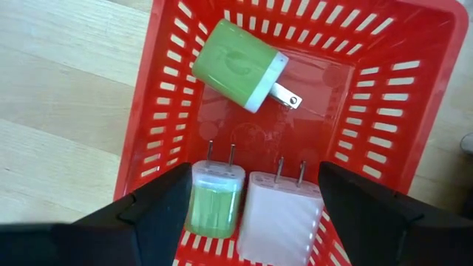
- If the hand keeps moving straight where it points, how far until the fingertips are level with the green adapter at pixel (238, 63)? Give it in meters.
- 0.018m
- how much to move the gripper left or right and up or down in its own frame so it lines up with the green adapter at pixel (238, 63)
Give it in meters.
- Left by 0.010m, up by 0.046m
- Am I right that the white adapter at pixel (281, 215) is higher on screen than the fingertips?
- No
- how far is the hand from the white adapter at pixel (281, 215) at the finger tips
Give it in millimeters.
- 29mm
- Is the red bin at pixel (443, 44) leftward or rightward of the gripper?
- Right
